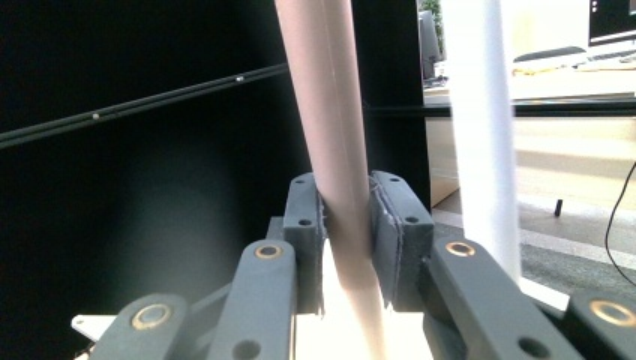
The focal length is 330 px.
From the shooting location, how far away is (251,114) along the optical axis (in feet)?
4.400

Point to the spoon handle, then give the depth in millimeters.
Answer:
[335,149], 83 millimeters

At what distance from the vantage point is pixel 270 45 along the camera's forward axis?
1.342 meters

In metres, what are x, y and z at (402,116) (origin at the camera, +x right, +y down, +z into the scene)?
(0.339, -0.254, 1.281)

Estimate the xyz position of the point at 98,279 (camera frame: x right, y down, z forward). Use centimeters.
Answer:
(-75.5, 34.2, 111.6)

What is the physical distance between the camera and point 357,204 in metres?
0.091

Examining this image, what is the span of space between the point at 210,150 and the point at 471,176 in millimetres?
1252

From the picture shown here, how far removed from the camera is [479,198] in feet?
0.376

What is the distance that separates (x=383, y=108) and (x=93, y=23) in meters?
1.036

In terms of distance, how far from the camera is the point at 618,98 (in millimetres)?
837

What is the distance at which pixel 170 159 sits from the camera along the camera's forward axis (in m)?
1.188

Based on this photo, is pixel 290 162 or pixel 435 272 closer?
pixel 435 272

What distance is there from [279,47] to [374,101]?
18.02 inches

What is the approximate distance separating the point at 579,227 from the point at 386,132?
967 millimetres

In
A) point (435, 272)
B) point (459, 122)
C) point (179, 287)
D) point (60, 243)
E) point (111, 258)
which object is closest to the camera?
point (435, 272)

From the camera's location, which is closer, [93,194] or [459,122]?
[459,122]

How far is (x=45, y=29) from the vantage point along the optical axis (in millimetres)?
937

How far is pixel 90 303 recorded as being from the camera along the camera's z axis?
1.115m

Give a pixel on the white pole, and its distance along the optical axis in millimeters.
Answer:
[483, 135], 107 millimeters
